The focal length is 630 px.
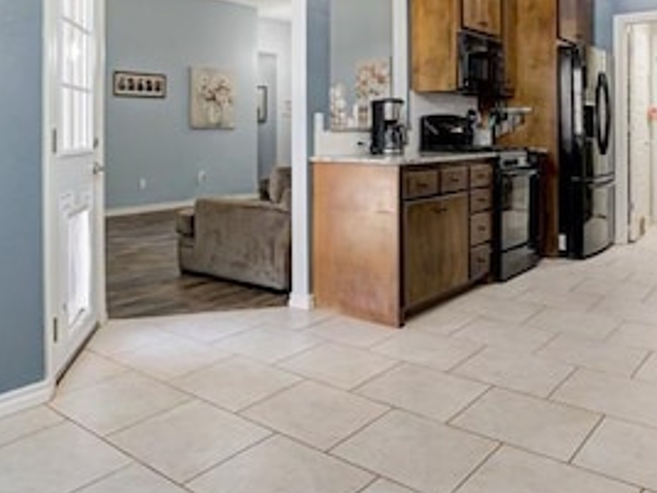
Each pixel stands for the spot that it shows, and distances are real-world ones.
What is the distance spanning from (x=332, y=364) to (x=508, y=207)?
2248mm

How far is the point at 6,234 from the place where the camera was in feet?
7.98

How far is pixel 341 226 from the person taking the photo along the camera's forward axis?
3.82 meters

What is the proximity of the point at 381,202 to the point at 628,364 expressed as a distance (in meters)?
1.43

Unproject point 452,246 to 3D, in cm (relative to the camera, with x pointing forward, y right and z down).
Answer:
(411, 77, -3)

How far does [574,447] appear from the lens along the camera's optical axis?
2.37m

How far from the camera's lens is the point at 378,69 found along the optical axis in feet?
25.7

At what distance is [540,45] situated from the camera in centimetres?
528

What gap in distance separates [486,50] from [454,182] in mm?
1419

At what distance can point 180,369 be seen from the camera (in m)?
3.00

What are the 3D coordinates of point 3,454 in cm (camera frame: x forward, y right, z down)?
(223, -111, 69)

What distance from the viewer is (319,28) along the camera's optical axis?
3.80 m

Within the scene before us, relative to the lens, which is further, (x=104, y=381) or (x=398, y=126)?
(x=398, y=126)

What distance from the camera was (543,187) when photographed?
18.2 ft

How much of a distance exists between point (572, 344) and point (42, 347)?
2535 mm

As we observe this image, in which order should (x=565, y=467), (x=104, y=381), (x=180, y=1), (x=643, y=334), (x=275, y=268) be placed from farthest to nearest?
(x=180, y=1) → (x=275, y=268) → (x=643, y=334) → (x=104, y=381) → (x=565, y=467)

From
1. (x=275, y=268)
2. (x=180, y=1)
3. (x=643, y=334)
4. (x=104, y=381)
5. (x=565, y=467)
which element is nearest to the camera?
(x=565, y=467)

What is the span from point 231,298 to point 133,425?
182 cm

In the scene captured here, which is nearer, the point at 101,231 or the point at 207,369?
the point at 207,369

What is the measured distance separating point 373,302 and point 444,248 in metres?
0.63

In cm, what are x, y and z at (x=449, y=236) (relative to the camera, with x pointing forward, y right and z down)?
(407, 75, -9)

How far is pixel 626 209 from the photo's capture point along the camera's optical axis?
6.34 meters

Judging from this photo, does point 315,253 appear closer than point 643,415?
No
